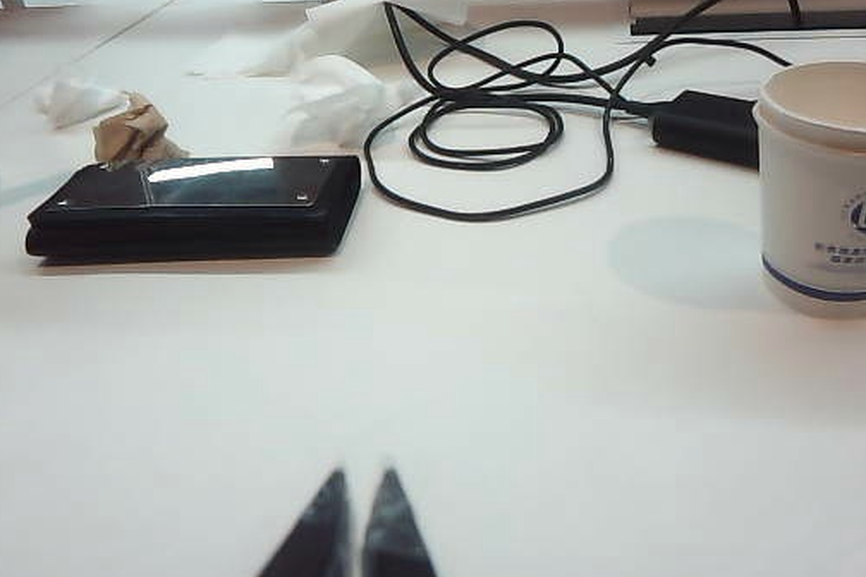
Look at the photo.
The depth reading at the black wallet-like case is 42.7 centimeters.
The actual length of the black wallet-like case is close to 18.1 centimeters.
